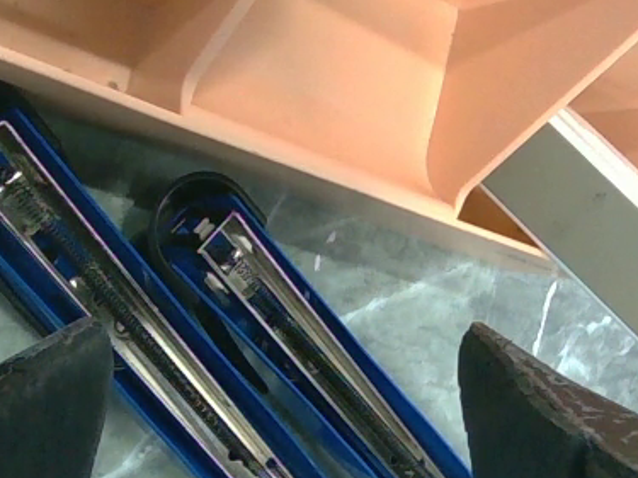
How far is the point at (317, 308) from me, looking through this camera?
Somewhere near 19.8 centimeters.
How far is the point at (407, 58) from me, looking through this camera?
Somewhere near 19.6 centimeters.
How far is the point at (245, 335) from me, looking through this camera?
Somewhere near 18.9 centimeters.
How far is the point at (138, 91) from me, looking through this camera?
Somewhere near 16.0 centimeters.
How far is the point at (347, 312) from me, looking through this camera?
Somewhere near 22.5 centimeters.
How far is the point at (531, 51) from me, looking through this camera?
Somewhere near 18.1 centimeters.
